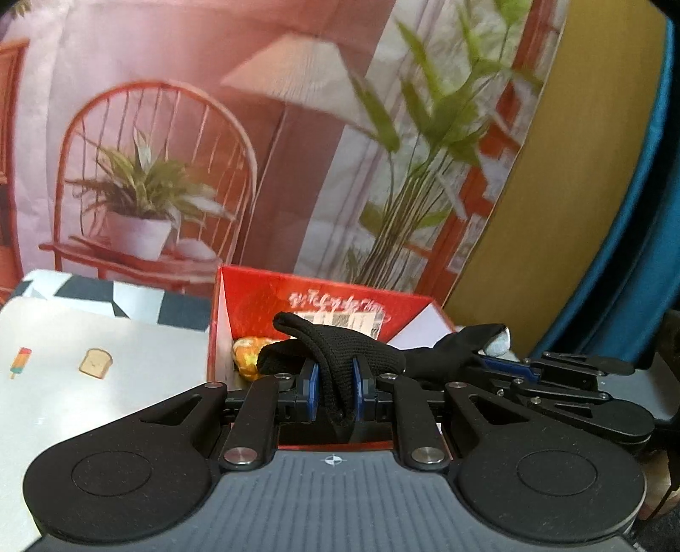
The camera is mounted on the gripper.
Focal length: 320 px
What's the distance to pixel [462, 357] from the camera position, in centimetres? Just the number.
19.4
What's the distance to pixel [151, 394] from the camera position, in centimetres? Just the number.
31.0
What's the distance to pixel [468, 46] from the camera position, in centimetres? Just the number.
43.4
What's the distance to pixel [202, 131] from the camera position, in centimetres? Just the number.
45.1
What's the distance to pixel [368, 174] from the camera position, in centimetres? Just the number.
56.3
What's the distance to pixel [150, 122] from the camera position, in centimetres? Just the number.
41.4
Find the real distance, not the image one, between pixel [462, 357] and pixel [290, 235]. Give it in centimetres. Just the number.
46.7
